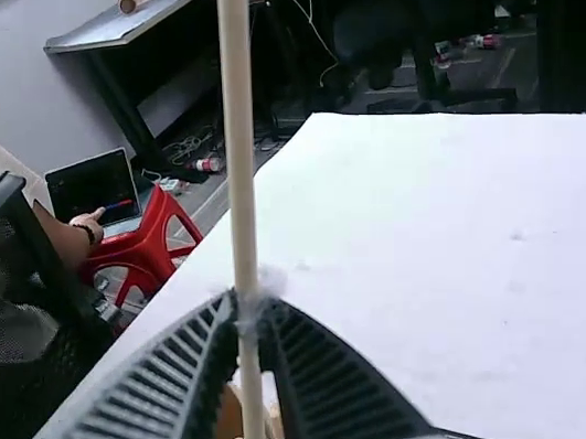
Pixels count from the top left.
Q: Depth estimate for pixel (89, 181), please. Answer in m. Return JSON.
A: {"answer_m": 1.343}
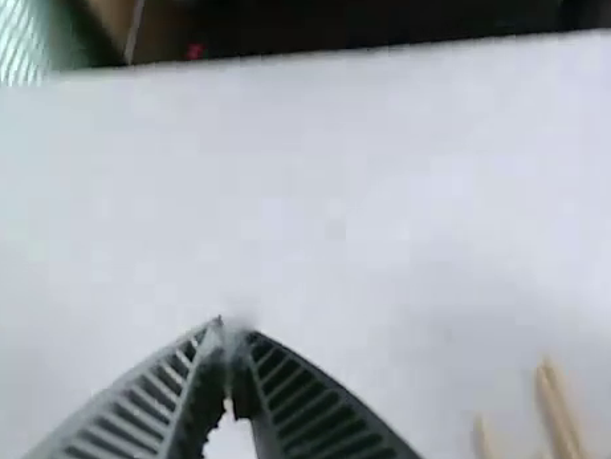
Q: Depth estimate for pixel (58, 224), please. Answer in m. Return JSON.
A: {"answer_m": 0.356}
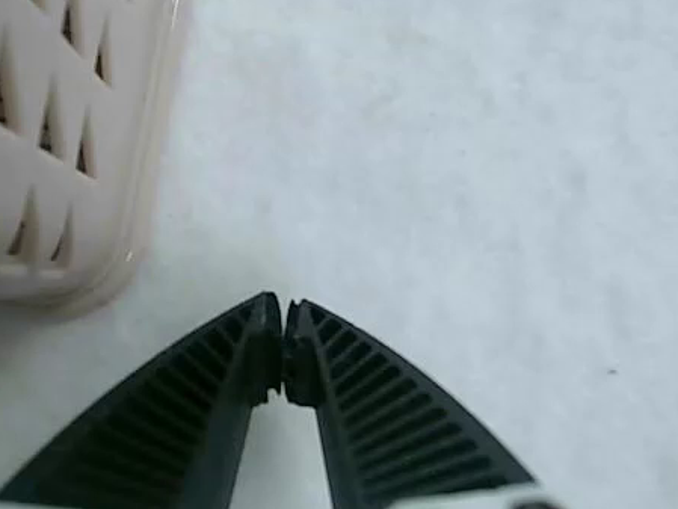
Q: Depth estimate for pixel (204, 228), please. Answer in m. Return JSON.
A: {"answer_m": 0.138}
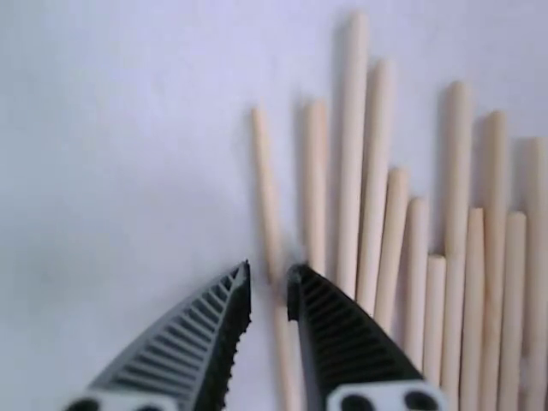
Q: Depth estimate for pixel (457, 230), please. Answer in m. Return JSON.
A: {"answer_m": 0.115}
